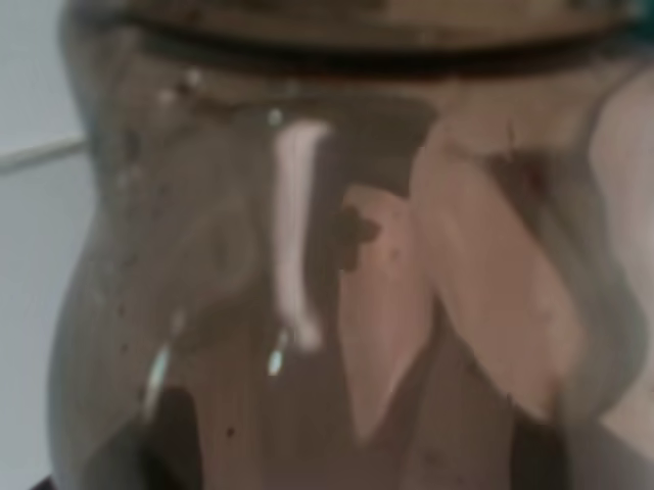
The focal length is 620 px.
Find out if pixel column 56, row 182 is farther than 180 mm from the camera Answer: Yes
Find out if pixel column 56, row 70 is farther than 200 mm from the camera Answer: Yes
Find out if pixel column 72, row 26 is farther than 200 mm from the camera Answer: Yes
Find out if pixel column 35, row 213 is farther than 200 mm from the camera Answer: Yes
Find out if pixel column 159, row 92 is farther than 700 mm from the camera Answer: No
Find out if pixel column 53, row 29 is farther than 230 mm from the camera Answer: Yes
